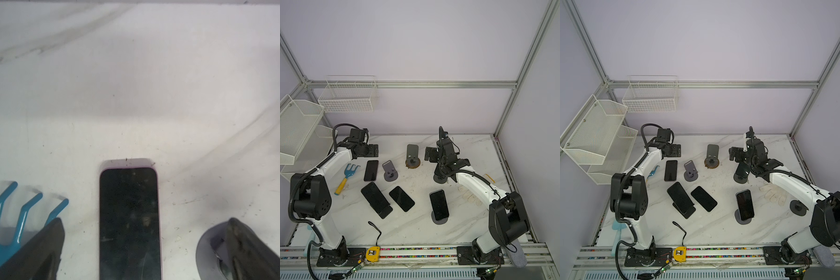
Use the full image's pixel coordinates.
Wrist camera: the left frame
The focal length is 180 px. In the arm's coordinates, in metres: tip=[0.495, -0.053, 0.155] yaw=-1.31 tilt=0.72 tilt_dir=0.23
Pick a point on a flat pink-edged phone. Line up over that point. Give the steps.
Flat pink-edged phone: at (129, 234)
Where the gripper would land: (144, 199)
Error right in the picture ≈ -0.017 m
Error up in the picture ≈ -0.036 m
Picture right, in the arm's axes = (cos(yaw), sin(yaw)) = (cos(-1.31), sin(-1.31)) = (0.258, -0.966)
Picture up, in the arm's axes = (-sin(yaw), cos(yaw)) = (0.966, 0.258)
Move = error right × picture right + error up × picture up = -0.017 × (0.258, -0.966) + (-0.036) × (0.966, 0.258) = (-0.039, 0.007) m
Target = tip + move = (0.495, -0.053) + (-0.039, 0.007) = (0.456, -0.046) m
Distance to move = √((-0.039)² + 0.007²) = 0.040 m
Lined up before moving (within 0.02 m)? 0.040 ≥ 0.02, so no
